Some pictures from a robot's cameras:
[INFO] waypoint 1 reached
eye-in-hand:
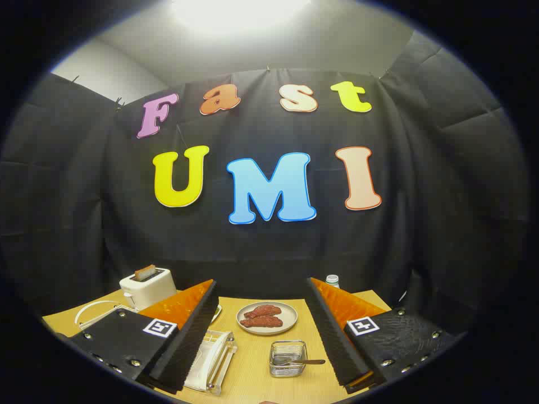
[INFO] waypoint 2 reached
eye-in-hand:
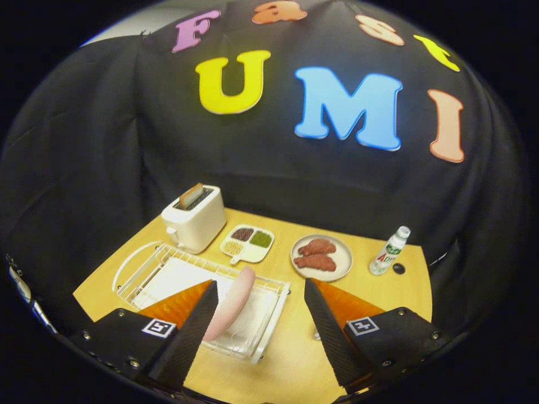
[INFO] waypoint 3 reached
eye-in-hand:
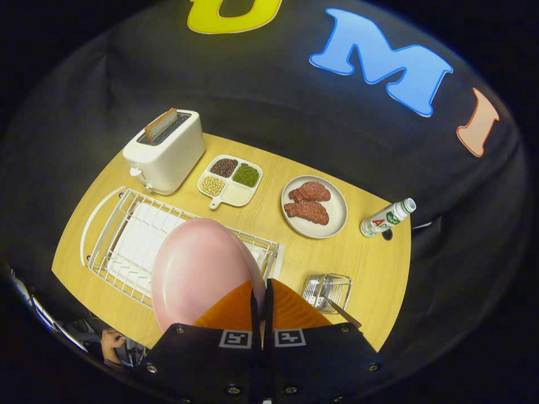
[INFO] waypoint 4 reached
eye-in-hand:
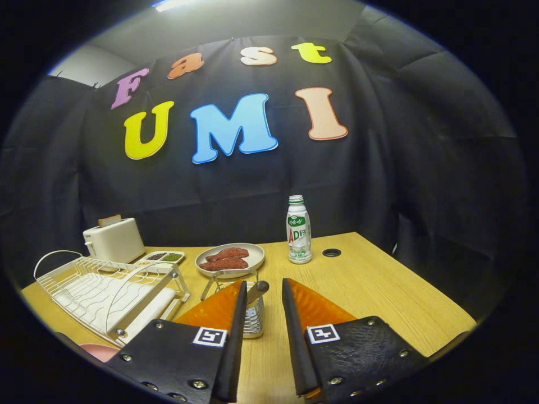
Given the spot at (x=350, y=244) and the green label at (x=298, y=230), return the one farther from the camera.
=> The spot at (x=350, y=244) lies farther out.
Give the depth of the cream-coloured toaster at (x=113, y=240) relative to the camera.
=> Roughly 42.0 centimetres.
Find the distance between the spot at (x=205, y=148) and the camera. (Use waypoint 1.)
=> Somewhere near 74.4 centimetres.
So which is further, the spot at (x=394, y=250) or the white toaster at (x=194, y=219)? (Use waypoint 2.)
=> The white toaster at (x=194, y=219) lies farther out.
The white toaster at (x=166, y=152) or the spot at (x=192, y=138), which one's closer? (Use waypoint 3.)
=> The white toaster at (x=166, y=152) sits closer.
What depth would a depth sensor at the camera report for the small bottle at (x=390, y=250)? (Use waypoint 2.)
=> About 39.6 centimetres from the camera.
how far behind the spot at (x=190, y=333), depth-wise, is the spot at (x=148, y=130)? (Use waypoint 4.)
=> by 59.7 centimetres
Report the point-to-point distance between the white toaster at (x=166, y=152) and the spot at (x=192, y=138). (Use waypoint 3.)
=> Best guess: 10.7 centimetres.
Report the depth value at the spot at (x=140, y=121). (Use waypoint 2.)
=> Looks like 70.9 centimetres.
